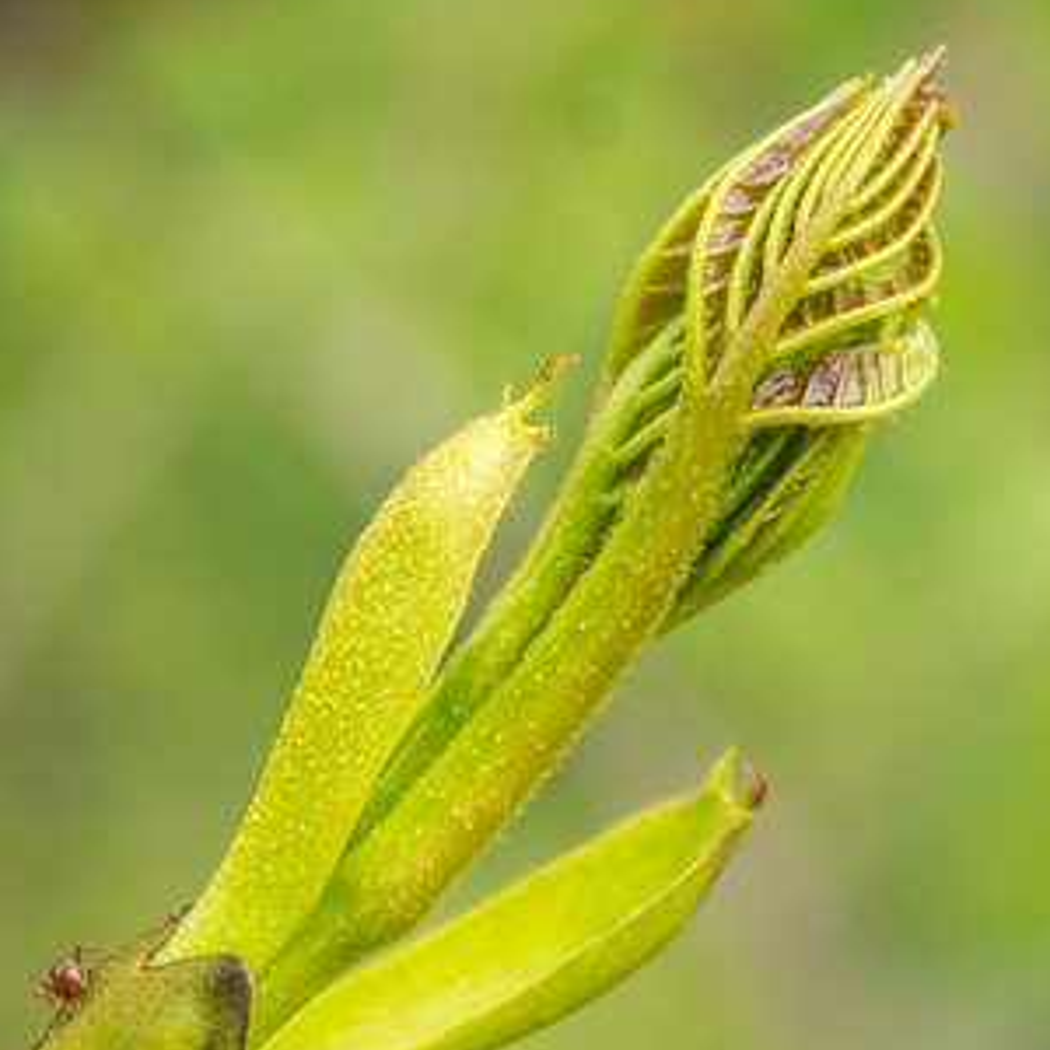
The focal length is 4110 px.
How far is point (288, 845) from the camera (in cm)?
15.2
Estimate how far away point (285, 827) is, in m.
0.15
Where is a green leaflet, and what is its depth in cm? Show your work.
Location: (365, 684)
Opposite edges: (225, 950), (554, 362)
Span in pixels = √((554 - 225)² + (950 - 362)²) = 674 px
True span ≈ 2.5 cm
Distance from the camera = focal length · true span / span in pixels = 4110 · 2.5 / 674 = 15.2 cm
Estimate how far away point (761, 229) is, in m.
0.15
